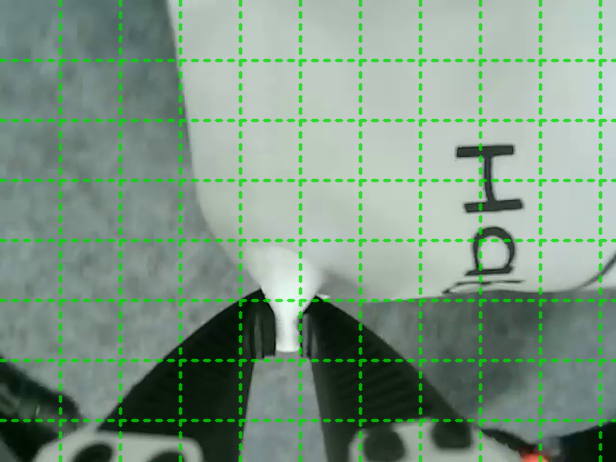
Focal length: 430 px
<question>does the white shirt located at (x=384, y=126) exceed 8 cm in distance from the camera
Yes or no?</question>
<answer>Yes.</answer>
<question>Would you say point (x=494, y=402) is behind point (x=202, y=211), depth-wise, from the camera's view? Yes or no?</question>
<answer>Yes.</answer>
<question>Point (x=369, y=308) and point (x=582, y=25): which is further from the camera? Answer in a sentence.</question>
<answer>That would be point (x=369, y=308).</answer>
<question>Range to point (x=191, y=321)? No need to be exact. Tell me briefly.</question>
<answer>Roughly 17 cm from the viewpoint.</answer>
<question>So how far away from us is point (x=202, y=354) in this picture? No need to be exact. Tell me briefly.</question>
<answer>About 10 cm.</answer>
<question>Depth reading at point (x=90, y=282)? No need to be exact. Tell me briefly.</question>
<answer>Roughly 15 cm from the viewpoint.</answer>
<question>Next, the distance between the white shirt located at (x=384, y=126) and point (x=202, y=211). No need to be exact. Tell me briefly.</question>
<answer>Straight line: 6 cm.</answer>
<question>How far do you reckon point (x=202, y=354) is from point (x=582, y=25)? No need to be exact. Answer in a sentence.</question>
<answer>I'd say 13 cm.</answer>
